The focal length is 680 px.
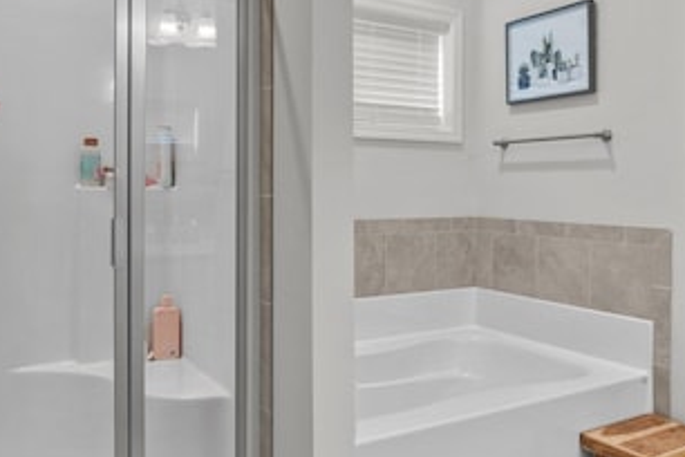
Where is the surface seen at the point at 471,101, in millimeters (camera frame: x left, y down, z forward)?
(-669, -658, 3477)

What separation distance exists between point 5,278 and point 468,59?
237cm

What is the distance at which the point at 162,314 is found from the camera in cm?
190

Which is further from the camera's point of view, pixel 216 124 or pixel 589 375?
pixel 589 375

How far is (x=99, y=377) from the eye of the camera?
6.38 feet

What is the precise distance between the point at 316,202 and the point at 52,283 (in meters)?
0.98

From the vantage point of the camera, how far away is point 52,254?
212 centimetres

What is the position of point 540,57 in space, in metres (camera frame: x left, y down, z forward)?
(-0.92, -0.80, 3.09)

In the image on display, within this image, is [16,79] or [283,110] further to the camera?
[16,79]

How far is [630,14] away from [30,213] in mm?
2358

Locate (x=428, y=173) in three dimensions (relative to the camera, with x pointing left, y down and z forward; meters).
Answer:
(-0.43, -0.28, 3.36)

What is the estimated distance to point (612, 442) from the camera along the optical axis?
2320 millimetres

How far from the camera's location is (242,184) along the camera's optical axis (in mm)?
1918

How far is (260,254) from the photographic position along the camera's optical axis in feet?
6.26

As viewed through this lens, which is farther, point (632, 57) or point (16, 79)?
point (632, 57)

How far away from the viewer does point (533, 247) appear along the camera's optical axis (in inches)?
125

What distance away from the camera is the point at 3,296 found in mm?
2152

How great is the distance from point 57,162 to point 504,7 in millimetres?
2265

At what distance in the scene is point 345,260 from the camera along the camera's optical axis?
5.67 ft

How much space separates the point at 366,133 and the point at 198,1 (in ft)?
4.58

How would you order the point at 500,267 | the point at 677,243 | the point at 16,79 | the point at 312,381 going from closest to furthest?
the point at 312,381
the point at 16,79
the point at 677,243
the point at 500,267

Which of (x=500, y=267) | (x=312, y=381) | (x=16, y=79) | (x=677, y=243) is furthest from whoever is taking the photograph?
(x=500, y=267)

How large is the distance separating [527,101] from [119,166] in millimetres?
2060
